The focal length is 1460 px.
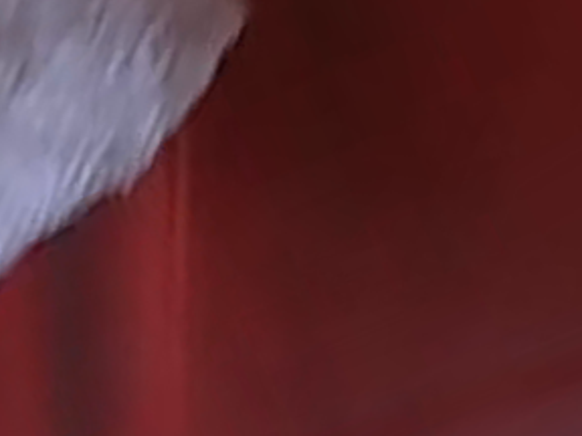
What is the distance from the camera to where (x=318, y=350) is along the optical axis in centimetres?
56.9

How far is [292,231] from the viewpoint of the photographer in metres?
0.510

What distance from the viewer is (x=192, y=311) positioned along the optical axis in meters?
0.514

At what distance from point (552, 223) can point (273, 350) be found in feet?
0.397

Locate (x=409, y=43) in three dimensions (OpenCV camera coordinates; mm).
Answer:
(37, -55, 466)

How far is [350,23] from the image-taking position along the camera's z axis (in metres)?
0.445

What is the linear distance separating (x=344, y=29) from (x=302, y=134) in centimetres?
4.3

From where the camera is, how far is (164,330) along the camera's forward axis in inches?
20.20

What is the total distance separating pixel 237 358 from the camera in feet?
1.790

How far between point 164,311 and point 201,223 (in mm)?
42

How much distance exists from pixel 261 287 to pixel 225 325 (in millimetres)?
20

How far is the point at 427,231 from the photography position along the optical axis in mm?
554

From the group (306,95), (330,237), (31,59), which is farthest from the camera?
(330,237)

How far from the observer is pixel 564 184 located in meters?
0.569

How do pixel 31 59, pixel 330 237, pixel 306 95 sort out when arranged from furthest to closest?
pixel 330 237 → pixel 306 95 → pixel 31 59

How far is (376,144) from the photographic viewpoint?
49.7 centimetres

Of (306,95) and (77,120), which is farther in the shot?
(306,95)

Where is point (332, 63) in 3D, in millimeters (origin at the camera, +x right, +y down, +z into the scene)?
(13, -48, 456)

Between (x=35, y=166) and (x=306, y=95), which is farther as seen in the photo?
(x=306, y=95)

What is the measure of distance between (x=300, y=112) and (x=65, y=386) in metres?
0.129

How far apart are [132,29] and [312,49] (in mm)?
180

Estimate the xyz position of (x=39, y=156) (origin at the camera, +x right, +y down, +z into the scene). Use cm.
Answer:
(-4.9, -1.2, 27.9)
